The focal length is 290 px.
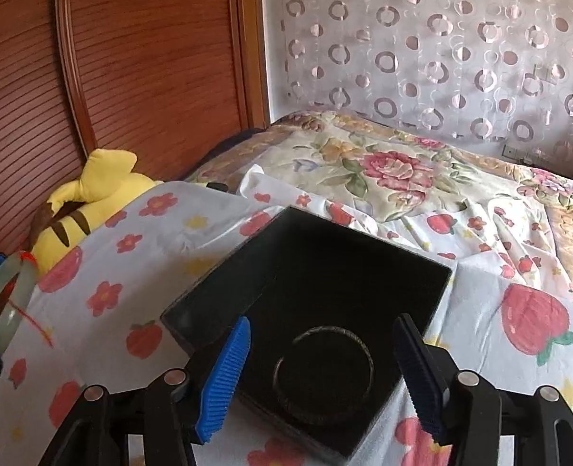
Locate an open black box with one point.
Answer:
(323, 307)

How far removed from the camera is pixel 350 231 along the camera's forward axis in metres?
0.194

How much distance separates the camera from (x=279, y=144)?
3.393 ft

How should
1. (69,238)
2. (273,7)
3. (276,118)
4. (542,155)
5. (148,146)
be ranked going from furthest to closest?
(276,118) → (273,7) → (542,155) → (148,146) → (69,238)

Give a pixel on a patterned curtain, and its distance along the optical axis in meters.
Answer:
[442, 21], 1.214 meters

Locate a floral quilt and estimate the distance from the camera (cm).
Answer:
(371, 164), 95.0 cm

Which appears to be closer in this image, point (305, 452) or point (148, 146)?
point (305, 452)

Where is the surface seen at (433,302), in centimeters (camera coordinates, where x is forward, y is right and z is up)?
(15.1, 8.4, -4.0)

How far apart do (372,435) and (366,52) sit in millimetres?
1998

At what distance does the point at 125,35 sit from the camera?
62.5 centimetres

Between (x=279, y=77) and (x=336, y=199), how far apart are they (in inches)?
64.48

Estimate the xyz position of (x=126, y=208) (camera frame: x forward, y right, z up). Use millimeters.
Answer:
(373, -228, 37)

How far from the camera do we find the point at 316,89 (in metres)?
1.935

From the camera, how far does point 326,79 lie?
1856 millimetres

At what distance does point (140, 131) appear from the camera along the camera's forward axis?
819 mm

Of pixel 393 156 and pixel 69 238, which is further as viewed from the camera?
pixel 393 156

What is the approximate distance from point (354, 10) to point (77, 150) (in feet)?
5.686

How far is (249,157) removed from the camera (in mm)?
974

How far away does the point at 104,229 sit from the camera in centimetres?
34.1

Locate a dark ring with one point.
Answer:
(324, 367)

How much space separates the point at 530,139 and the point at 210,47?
1.842 meters
